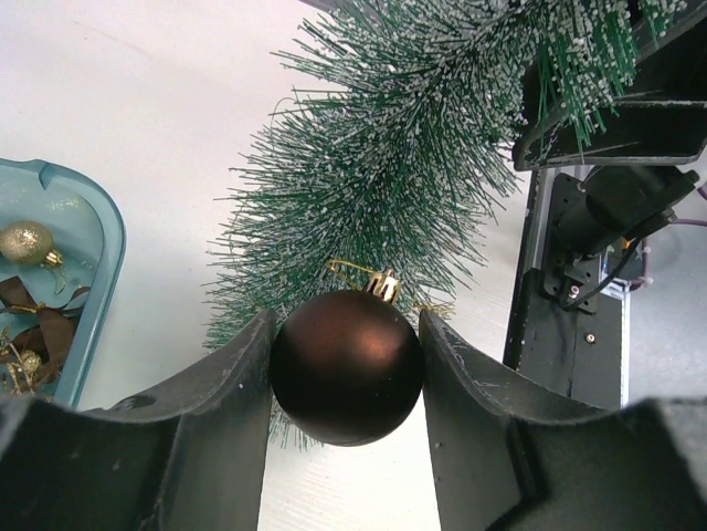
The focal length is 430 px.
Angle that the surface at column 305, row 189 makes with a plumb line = 28 deg
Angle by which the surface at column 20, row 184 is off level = 79 deg
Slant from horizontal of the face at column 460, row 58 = 72 deg
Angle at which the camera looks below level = 60 deg
